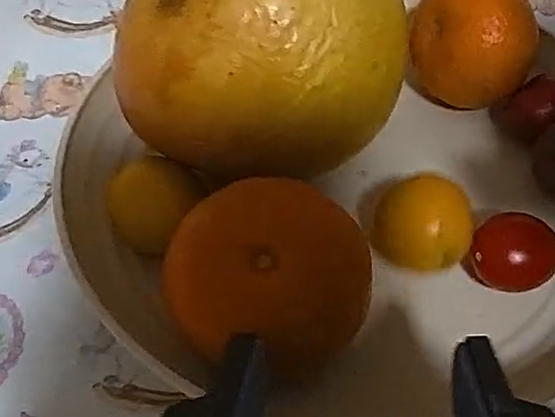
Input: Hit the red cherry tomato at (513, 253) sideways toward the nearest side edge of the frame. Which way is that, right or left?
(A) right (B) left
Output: (A)
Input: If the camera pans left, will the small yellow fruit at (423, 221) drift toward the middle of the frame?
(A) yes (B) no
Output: (B)
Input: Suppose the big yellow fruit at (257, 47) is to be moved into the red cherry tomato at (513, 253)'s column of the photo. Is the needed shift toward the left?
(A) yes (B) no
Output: (B)
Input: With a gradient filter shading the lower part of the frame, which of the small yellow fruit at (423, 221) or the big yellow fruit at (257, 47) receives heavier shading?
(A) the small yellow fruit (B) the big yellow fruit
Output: (A)
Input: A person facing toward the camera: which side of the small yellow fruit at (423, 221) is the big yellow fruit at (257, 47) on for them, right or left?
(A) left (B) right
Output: (B)
